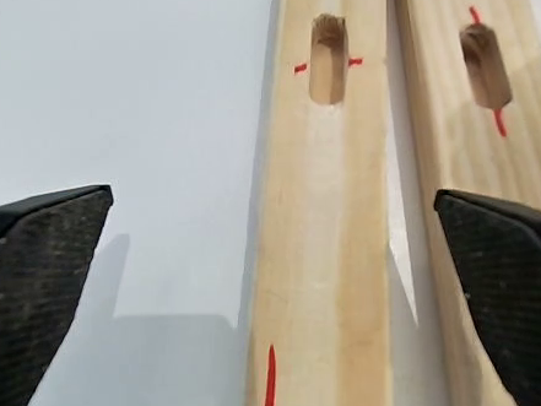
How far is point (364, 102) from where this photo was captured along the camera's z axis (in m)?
0.116

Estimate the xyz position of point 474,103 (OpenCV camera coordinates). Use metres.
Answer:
(0.066, -0.032, 0.119)

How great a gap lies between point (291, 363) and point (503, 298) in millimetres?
50

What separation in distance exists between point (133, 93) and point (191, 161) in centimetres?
4.1

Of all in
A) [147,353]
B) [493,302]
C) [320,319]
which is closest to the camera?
[493,302]

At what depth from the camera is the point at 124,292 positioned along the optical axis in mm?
129

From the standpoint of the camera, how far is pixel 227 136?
0.142 m

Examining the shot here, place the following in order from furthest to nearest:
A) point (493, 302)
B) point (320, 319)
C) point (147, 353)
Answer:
point (147, 353) > point (320, 319) > point (493, 302)

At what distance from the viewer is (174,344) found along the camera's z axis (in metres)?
0.123

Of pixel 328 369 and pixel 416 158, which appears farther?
pixel 416 158

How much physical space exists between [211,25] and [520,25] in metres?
0.117

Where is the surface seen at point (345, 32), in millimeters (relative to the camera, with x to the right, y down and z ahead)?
(26, -59, 126)

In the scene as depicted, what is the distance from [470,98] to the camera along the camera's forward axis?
0.119m

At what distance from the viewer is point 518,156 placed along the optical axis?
113 mm

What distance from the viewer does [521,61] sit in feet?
0.398

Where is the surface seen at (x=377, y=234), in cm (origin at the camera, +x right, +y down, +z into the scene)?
(2.9, 0.9, 10.2)

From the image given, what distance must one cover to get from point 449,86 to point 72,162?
140mm

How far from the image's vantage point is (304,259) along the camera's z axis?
10.3 centimetres

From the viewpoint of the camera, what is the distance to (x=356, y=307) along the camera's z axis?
0.317 ft

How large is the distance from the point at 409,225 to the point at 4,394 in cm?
11.4

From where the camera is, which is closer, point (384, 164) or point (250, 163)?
point (384, 164)

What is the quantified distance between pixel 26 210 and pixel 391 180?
0.353ft

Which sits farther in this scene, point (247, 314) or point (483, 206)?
point (247, 314)
